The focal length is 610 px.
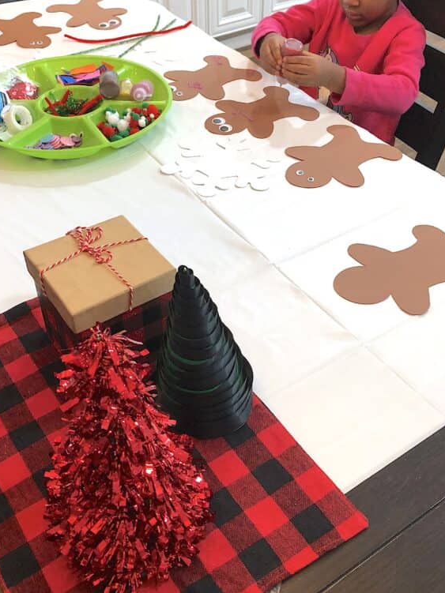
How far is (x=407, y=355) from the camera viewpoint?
69cm

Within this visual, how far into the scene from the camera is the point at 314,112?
1.09m

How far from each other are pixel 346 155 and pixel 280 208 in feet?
0.59

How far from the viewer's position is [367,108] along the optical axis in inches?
45.3

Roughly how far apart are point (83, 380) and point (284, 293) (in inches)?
14.3

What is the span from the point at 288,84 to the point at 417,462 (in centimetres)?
82

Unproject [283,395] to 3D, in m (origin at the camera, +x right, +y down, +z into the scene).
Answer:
(0.07, 0.11, 0.66)

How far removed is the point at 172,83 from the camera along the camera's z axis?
1.16 m

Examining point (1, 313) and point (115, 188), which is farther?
point (115, 188)

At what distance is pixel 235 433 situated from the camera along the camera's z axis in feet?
2.04

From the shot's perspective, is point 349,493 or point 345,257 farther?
point 345,257

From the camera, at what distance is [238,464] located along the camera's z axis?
596mm

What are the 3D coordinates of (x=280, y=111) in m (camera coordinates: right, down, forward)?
(0.10, -0.33, 1.10)

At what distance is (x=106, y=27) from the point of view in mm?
1344

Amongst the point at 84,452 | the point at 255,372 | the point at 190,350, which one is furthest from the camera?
the point at 255,372

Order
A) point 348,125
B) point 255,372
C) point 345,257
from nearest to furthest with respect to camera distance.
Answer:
point 255,372 → point 345,257 → point 348,125

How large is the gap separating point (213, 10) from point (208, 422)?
8.53ft

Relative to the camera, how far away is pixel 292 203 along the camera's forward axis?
0.90 meters

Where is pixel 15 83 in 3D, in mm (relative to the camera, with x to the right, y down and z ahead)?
(-371, -382, 1088)

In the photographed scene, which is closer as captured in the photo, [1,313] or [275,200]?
[1,313]

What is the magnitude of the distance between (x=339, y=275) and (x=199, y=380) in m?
0.29

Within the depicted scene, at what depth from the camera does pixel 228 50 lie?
1.28 metres

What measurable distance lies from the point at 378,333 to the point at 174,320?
27 cm
